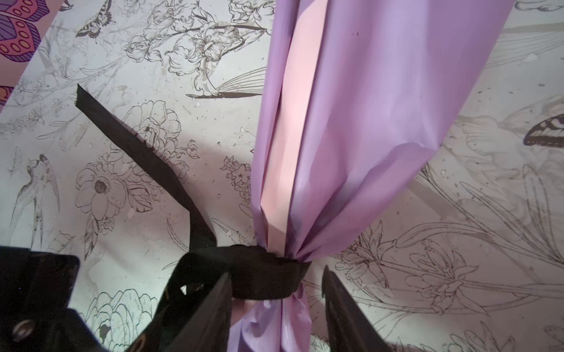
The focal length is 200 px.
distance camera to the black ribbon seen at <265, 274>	104mm.
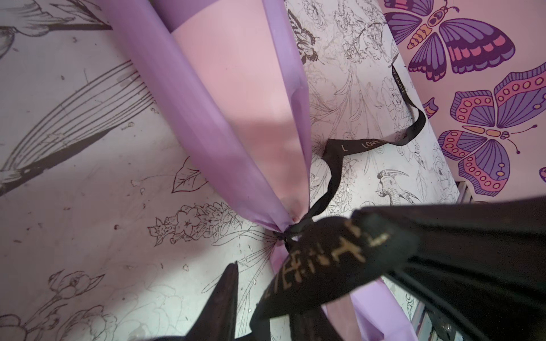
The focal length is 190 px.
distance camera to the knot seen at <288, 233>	155mm.
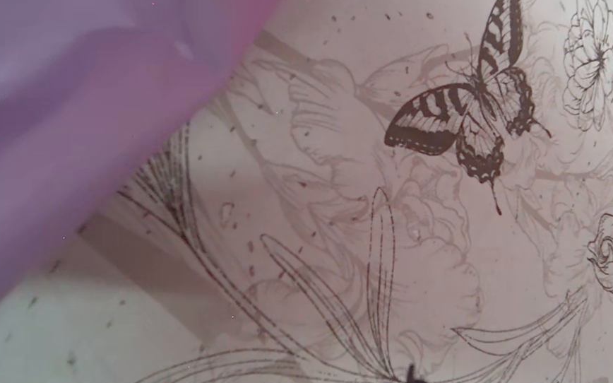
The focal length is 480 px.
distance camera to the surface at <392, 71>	158mm.
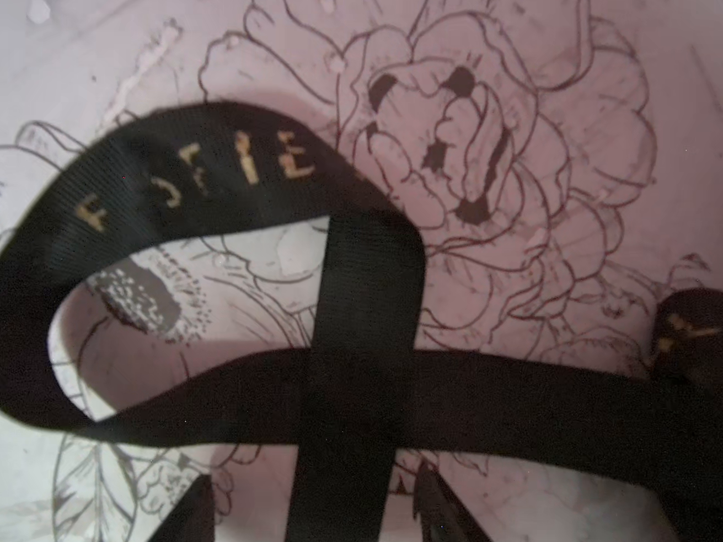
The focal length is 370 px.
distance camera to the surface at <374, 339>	93mm.
